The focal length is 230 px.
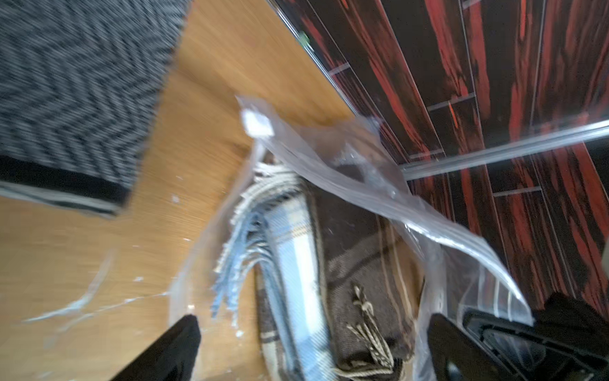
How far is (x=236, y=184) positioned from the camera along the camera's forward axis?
28.2 cm

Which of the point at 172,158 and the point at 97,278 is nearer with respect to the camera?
the point at 97,278

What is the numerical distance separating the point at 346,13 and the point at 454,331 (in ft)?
1.66

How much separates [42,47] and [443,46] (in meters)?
0.59

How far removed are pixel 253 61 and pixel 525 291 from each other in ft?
2.71

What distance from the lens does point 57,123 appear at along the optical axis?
0.481 ft

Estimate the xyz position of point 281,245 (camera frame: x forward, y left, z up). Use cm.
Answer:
(24.8, 2.5, -5.5)

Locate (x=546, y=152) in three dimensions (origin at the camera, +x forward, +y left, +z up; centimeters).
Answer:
(66.8, -68.8, 10.2)

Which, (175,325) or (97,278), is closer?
(175,325)

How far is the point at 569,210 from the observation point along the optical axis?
1.986ft

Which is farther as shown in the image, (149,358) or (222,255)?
(222,255)

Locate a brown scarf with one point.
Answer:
[364, 262]

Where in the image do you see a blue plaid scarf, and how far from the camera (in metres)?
[294,256], 0.246 metres

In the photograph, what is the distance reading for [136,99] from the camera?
0.615 ft

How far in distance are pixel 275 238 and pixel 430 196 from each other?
76.3cm

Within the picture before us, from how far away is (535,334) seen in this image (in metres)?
0.17

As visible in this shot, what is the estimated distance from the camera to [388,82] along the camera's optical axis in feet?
1.88

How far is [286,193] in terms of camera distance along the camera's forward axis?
0.853ft

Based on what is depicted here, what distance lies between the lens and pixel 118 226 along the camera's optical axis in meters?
0.19
